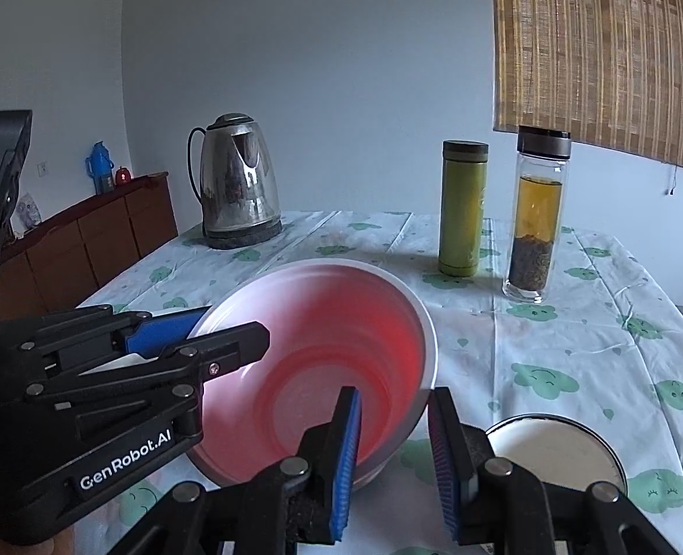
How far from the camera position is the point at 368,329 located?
170 millimetres

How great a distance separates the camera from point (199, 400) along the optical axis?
102mm

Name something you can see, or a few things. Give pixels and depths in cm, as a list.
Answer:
- steel dish [556, 452]: 18.7 cm

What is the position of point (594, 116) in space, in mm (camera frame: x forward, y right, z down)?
(1310, 1206, -840)

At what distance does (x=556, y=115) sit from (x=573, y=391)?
1673 mm

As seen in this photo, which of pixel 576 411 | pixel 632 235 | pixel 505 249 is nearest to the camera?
pixel 576 411

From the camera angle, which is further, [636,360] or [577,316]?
[577,316]

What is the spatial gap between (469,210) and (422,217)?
0.279 metres

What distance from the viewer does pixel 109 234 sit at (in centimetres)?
191.8

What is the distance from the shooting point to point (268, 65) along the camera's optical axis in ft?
5.701

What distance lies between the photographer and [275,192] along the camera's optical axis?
0.689 metres

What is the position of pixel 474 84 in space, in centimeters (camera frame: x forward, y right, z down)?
(145.9, 60.0, -94.8)

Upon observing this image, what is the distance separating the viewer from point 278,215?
0.700m

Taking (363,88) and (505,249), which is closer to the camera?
(505,249)

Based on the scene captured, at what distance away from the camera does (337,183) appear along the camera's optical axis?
1.927 metres

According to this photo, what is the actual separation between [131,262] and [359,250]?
2.119 metres

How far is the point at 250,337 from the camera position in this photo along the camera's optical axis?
15.7 cm

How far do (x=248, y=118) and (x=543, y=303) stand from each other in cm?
59.2
